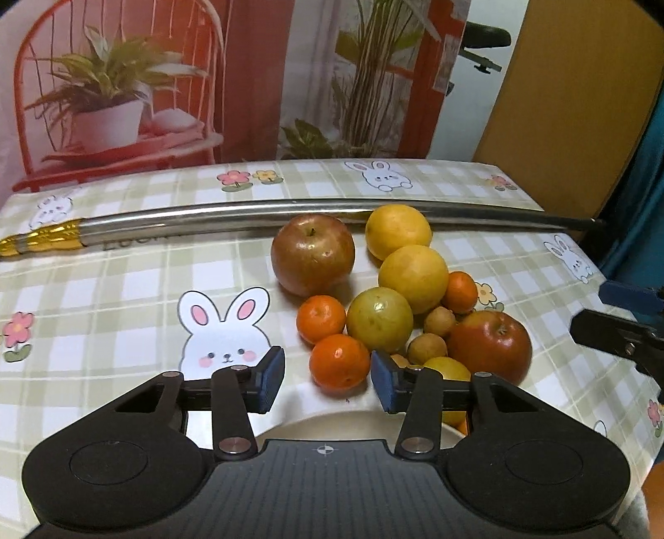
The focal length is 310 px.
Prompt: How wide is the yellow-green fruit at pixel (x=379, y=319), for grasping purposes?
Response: 47 mm

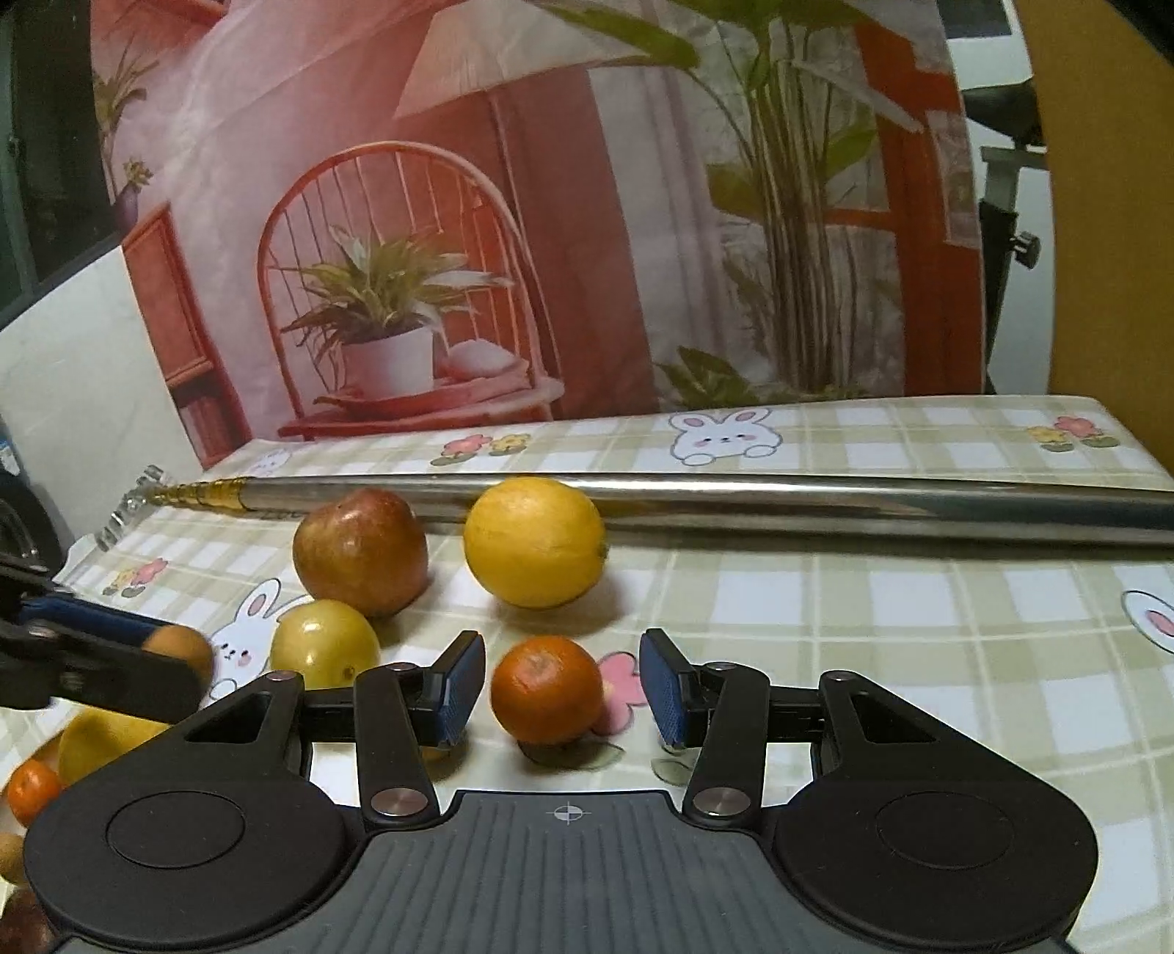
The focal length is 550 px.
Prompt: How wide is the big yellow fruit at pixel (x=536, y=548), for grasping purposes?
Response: 59 mm

